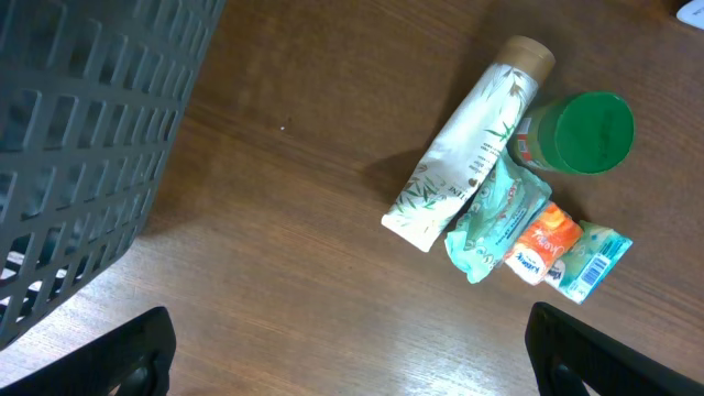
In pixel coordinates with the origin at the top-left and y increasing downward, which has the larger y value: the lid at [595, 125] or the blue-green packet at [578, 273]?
the blue-green packet

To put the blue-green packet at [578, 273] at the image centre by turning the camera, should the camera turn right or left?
right

